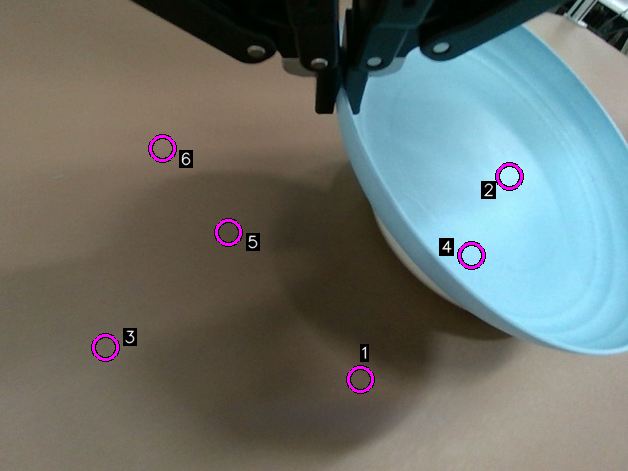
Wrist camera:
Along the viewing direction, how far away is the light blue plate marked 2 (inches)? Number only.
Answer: 7.6
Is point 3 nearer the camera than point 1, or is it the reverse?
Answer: point 3
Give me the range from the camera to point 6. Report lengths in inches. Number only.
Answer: 10.6
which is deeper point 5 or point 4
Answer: point 5
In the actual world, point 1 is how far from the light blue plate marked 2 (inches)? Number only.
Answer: 5.3
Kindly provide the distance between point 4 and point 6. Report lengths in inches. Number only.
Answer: 8.6
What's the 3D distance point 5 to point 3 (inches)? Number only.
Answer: 3.8
